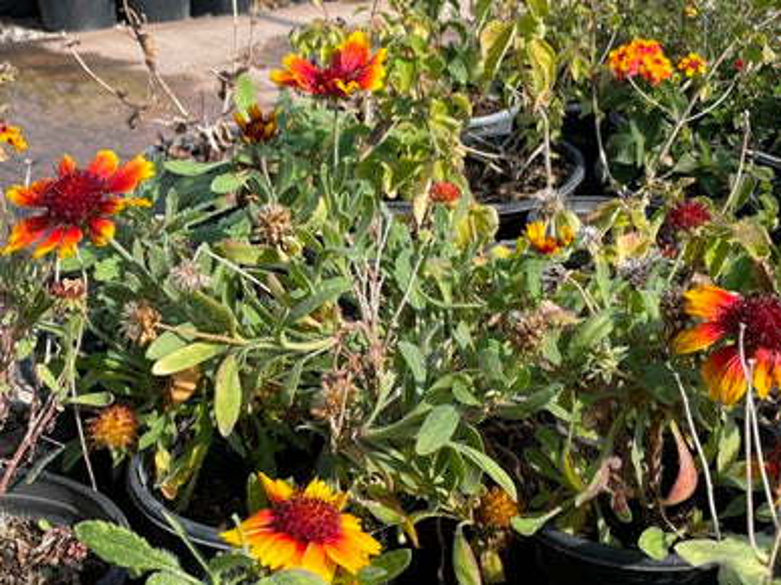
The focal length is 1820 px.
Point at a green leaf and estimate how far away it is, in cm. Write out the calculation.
Location: (124, 547)
Opposite edges: (75, 527), (180, 571)
Size in the image = √((180 - 75)² + (571 - 527)²) = 114 px
Real size ≈ 4.7 cm
Distance = focal length × real size / size in the image = 1820 × 4.7 / 114 = 75.0 cm
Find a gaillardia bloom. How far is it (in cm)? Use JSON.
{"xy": [761, 341], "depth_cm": 83.3}
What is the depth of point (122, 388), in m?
1.040
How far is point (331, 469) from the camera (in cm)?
98.2
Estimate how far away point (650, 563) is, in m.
0.949
